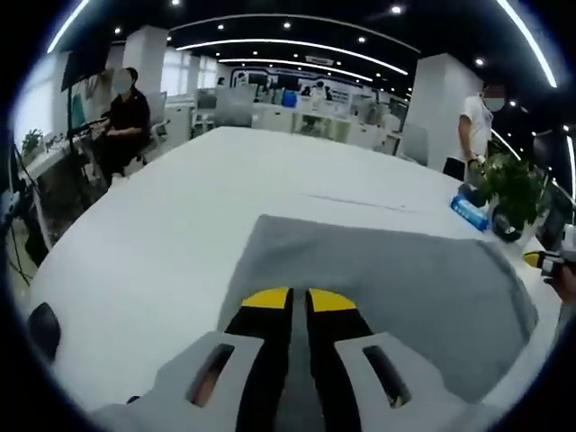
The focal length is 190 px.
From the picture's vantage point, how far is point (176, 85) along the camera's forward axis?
11.966 feet

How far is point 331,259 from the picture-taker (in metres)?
0.25

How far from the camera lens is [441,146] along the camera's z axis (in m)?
2.35

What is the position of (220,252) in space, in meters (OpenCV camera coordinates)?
(-0.095, 0.056, 0.226)

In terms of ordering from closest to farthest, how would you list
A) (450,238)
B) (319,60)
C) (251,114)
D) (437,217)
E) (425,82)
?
(450,238)
(437,217)
(251,114)
(425,82)
(319,60)

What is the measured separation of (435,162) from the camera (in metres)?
2.52

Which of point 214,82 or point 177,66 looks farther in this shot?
point 214,82

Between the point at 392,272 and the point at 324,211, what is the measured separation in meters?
0.16

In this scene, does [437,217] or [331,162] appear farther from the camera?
[331,162]

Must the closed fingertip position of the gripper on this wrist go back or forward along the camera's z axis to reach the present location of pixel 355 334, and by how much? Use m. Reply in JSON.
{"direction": "back", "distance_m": 0.060}

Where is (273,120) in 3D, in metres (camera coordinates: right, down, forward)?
(-0.288, -1.140, 2.262)

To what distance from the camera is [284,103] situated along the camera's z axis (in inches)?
114.19

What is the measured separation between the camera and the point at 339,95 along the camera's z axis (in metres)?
5.03

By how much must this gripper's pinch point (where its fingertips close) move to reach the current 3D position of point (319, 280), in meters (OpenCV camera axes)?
(0.030, 0.035, 0.091)

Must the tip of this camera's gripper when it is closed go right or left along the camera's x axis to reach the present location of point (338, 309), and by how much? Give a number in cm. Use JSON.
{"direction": "right", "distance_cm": 2.5}

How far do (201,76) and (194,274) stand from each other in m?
6.56

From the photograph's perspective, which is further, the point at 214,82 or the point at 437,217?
the point at 214,82

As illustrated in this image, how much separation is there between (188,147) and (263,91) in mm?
5289

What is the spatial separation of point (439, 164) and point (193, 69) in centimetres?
661.1

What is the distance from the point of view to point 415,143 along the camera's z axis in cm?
176.1

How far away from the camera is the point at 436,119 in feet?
7.83

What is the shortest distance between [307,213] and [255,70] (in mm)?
6410

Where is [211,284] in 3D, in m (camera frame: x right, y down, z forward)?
(-0.092, 0.084, 0.184)

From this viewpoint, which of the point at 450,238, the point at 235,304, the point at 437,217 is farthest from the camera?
the point at 437,217

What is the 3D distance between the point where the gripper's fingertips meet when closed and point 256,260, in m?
0.11

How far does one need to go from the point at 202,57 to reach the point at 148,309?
6846 mm

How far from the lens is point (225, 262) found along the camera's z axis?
0.21 meters
